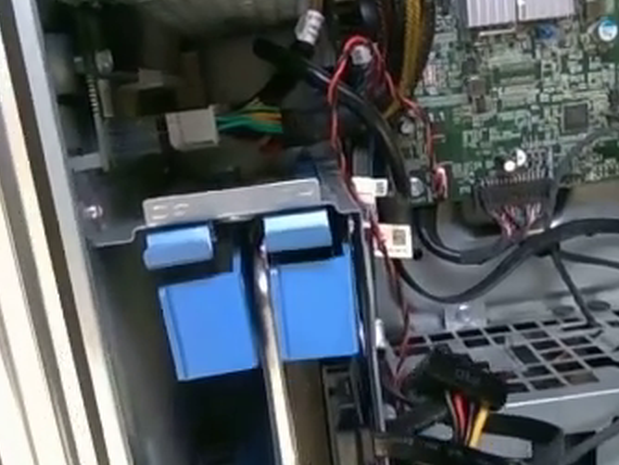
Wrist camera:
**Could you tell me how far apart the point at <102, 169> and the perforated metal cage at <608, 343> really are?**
21.7 cm

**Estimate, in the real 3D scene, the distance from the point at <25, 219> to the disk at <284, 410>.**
19.3 cm

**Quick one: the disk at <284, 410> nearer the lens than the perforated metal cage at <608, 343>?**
Yes

